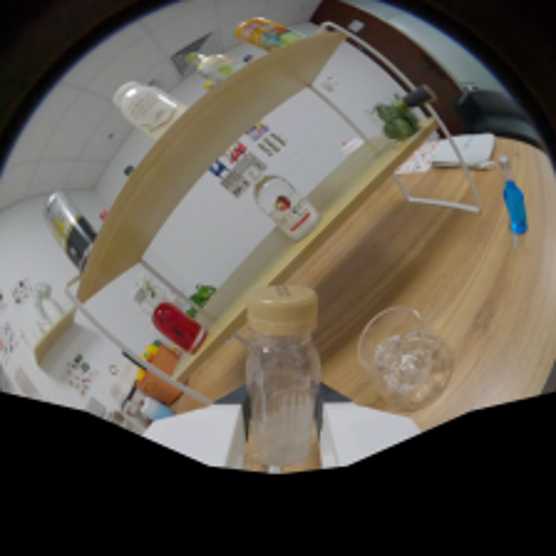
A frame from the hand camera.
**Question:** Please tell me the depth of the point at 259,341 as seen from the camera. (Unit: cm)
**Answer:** 10.3 cm

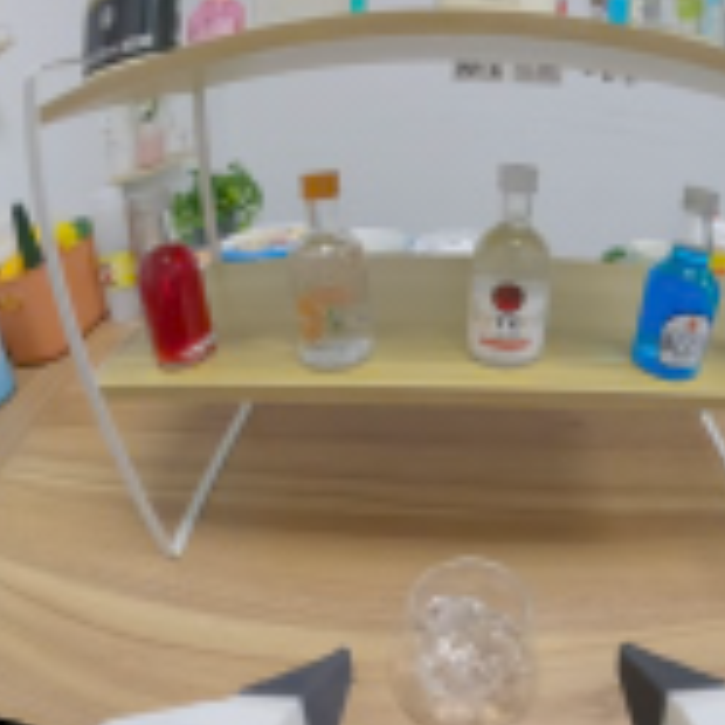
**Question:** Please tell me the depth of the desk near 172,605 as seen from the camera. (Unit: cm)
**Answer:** 32.3 cm

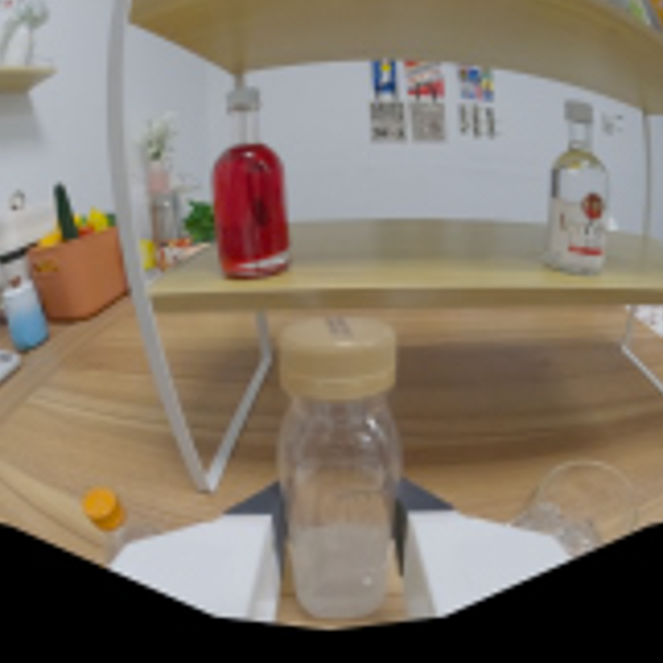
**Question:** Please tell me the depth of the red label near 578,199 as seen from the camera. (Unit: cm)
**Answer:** 14.5 cm

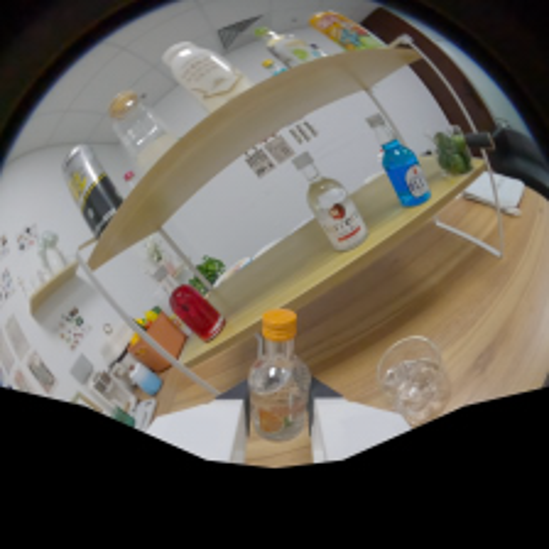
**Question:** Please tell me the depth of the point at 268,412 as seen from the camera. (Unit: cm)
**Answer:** 10.3 cm

